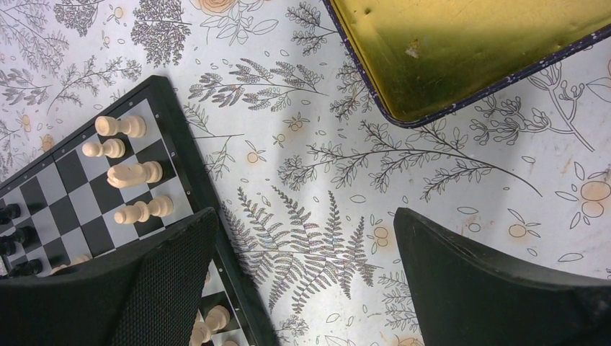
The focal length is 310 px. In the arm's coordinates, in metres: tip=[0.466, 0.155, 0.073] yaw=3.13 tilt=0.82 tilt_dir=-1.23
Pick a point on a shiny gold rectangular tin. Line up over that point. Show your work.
Shiny gold rectangular tin: at (442, 50)
Going straight down, the gripper lands at: (342, 192)
Error right in the picture ≈ 0.059 m
Error up in the picture ≈ 0.086 m
Picture right, in the arm's axes = (cos(yaw), sin(yaw)) = (cos(3.13), sin(3.13)) = (-1.000, 0.012)
Picture up, in the arm's axes = (-sin(yaw), cos(yaw)) = (-0.012, -1.000)
Move = error right × picture right + error up × picture up = 0.059 × (-1.000, 0.012) + 0.086 × (-0.012, -1.000) = (-0.060, -0.085) m
New position = tip + move = (0.466, 0.155) + (-0.060, -0.085) = (0.406, 0.070) m
Distance to move = √((-0.060)² + (-0.085)²) = 0.104 m
Lined up before moving (within 0.02 m)? 0.104 ≥ 0.02, so no
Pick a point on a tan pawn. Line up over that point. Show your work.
Tan pawn: at (130, 126)
Going straight down, the gripper lands at: (342, 192)
Error right in the picture ≈ -0.156 m
Error up in the picture ≈ 0.045 m
Picture right, in the arm's axes = (cos(yaw), sin(yaw)) = (cos(3.13), sin(3.13)) = (-1.000, 0.012)
Picture up, in the arm's axes = (-sin(yaw), cos(yaw)) = (-0.012, -1.000)
Move = error right × picture right + error up × picture up = -0.156 × (-1.000, 0.012) + 0.045 × (-0.012, -1.000) = (0.155, -0.047) m
New position = tip + move = (0.466, 0.155) + (0.155, -0.047) = (0.621, 0.108) m
Distance to move = √(0.155² + (-0.047)²) = 0.162 m
Lined up before moving (within 0.02 m)? 0.162 ≥ 0.02, so no
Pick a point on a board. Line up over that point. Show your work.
Board: at (66, 198)
Going straight down, the gripper lands at: (342, 192)
Error right in the picture ≈ -0.257 m
Error up in the picture ≈ -0.018 m
Picture right, in the arm's axes = (cos(yaw), sin(yaw)) = (cos(3.13), sin(3.13)) = (-1.000, 0.012)
Picture up, in the arm's axes = (-sin(yaw), cos(yaw)) = (-0.012, -1.000)
Move = error right × picture right + error up × picture up = -0.257 × (-1.000, 0.012) + (-0.018) × (-0.012, -1.000) = (0.257, 0.015) m
New position = tip + move = (0.466, 0.155) + (0.257, 0.015) = (0.723, 0.170) m
Distance to move = √(0.257² + 0.015²) = 0.257 m
Lined up before moving (within 0.02 m)? 0.257 ≥ 0.02, so no
